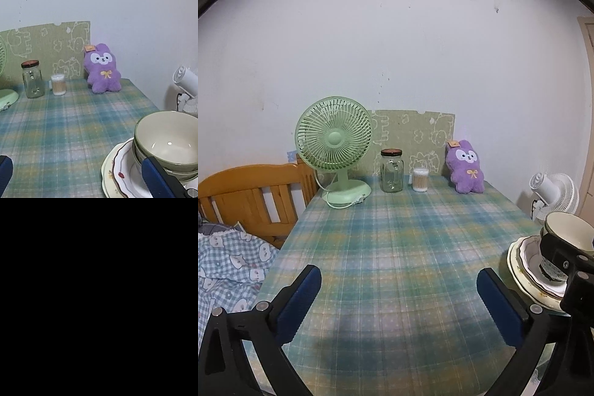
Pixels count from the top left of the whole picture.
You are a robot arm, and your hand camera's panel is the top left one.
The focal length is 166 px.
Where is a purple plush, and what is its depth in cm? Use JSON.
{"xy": [103, 68], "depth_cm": 62.0}
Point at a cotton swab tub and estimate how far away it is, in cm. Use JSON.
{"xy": [58, 84], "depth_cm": 62.7}
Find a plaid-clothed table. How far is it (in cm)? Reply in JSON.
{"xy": [51, 142], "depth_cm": 40.6}
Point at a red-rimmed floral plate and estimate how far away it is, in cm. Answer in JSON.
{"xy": [125, 176], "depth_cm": 25.1}
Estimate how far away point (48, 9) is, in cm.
59.4
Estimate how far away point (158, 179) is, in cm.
8.5
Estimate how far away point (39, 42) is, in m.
0.664
